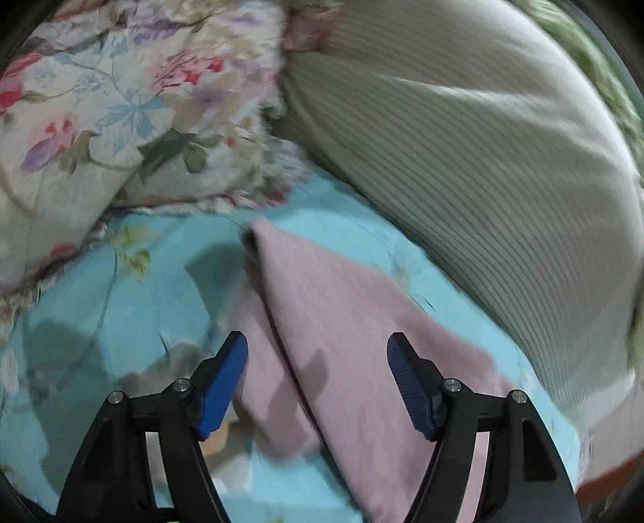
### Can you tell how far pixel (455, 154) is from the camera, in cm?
Around 21.5 cm.

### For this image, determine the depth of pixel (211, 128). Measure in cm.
Roughly 18.2 cm.

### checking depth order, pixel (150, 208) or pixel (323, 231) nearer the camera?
That would be pixel (150, 208).

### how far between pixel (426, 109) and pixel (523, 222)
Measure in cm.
Estimated: 17.1 cm.

